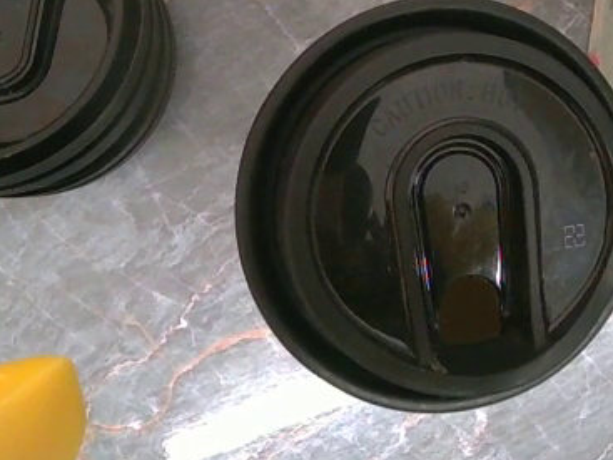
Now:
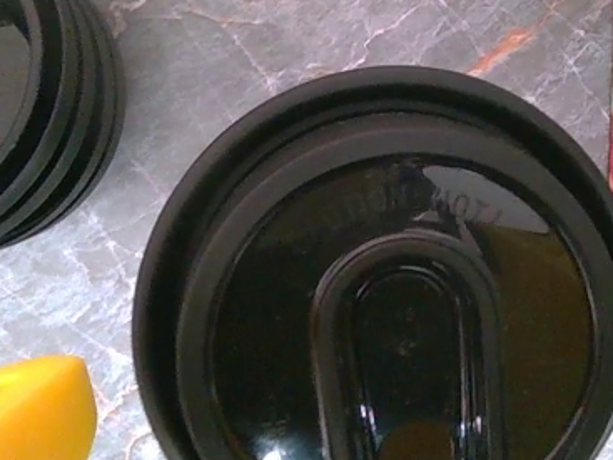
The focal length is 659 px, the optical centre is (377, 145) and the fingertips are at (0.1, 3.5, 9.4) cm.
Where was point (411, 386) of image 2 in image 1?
[465, 245]
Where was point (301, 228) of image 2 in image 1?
[379, 115]
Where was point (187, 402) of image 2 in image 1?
[293, 257]
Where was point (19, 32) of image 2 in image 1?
out of view
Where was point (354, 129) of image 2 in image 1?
[414, 38]
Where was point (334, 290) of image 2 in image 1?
[406, 165]
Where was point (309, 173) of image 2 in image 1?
[386, 70]
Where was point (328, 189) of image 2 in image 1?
[399, 84]
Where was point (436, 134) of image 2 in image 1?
[480, 38]
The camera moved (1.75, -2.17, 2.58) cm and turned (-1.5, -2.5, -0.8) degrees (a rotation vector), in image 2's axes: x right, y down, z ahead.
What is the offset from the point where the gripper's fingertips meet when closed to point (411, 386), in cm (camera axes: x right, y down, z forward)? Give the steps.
In image 1: (465, 245)
Lens distortion: small
With the camera's turn undone = (465, 245) rotated by (1.5, 2.5, 0.8) degrees = (493, 229)
Shift in y = 229 − 386 = -157 px
Pixels from centre = 229 − 145 = 84 px
Depth = (focal length × move down − pixels from centre × move ahead) ÷ shift = (659 × (-2.17) − 84 × 2.58) ÷ (-157) = (-1430.03 − 216.72) ÷ (-157) = -1646.75 ÷ (-157) = 10.5 cm
Right of the camera = (x − centre x) × depth ÷ focal length = (411 − 377) × 10.5 ÷ 659 = 0.5 cm
Down from the camera = (y − centre y) × depth ÷ focal length = (386 − 145) × 10.5 ÷ 659 = 3.8 cm
Offset = (right, down, depth) − fingertips = (0.5, 3.8, 10.5) − (0.1, 3.5, 9.4) = (0.4, 0.3, 1.1) cm
If I closed now, would that point be between the fingertips? maybe
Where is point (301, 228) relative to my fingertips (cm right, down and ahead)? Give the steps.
In image 1: (379, 115)
Lens distortion: small
With the camera's turn undone = (379, 115) rotated by (1.5, 2.5, 0.8) degrees = (408, 98)
Shift in y = 98 − 228 = -130 px
Pixels from centre = 98 − 145 = -47 px
Depth = (focal length × move down − pixels from centre × move ahead) ÷ shift = (659 × (-2.17) − (-47) × 2.58) ÷ (-130) = (-1430.03 − (-121.26)) ÷ (-130) = -1308.77 ÷ (-130) = 10.1 cm
Right of the camera = (x − centre x) × depth ÷ focal length = (301 − 377) × 10.1 ÷ 659 = -1.2 cm
Down from the camera = (y − centre y) × depth ÷ focal length = (228 − 145) × 10.1 ÷ 659 = 1.3 cm
Offset = (right, down, depth) − fingertips = (-1.2, 1.3, 10.1) − (0.1, 3.5, 9.4) = (-1.3, -2.2, 0.7) cm
If I closed now, would that point be between the fingertips? no
